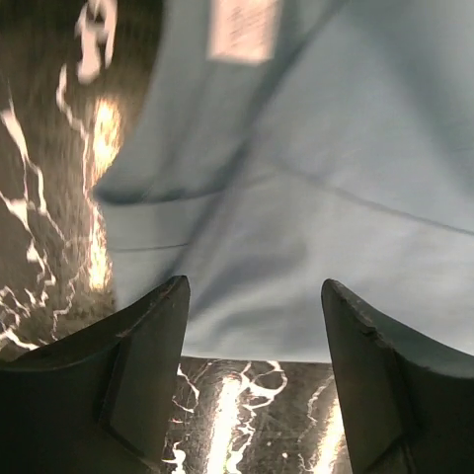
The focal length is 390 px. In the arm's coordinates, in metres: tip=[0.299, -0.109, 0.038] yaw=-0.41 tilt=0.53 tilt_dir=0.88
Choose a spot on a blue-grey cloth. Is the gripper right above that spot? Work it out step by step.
Blue-grey cloth: at (391, 160)
Where the gripper would land: (245, 259)
Error right in the picture ≈ 0.065 m
Error up in the picture ≈ 0.044 m
Picture right, in the arm's axes = (cos(yaw), sin(yaw)) = (cos(-0.41), sin(-0.41)) = (0.917, -0.399)
Picture up, in the arm's axes = (-sin(yaw), cos(yaw)) = (0.399, 0.917)
Move = error right × picture right + error up × picture up = 0.065 × (0.917, -0.399) + 0.044 × (0.399, 0.917) = (0.077, 0.014) m
New position = tip + move = (0.299, -0.109) + (0.077, 0.014) = (0.376, -0.095) m
Distance to move = √(0.077² + 0.014²) = 0.078 m
Lined up (within 0.02 m)? 0.078 ≥ 0.02, so no
